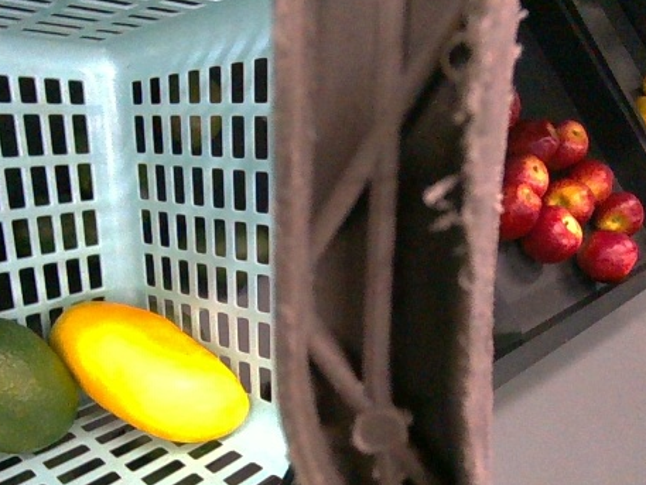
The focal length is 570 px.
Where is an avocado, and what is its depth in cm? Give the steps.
Location: (0, 382)
Edge pixels: (3, 318), (3, 453)
Apparent size = 453 − 318 = 135 px
Actual size ≈ 6.5 cm
Depth = focal length × actual size / apparent size = 570 × 6.5 / 135 = 27.4 cm
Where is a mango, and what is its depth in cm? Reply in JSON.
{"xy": [149, 369], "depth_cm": 28.5}
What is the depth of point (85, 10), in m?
0.249
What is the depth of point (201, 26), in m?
0.265
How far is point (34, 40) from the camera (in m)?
0.281
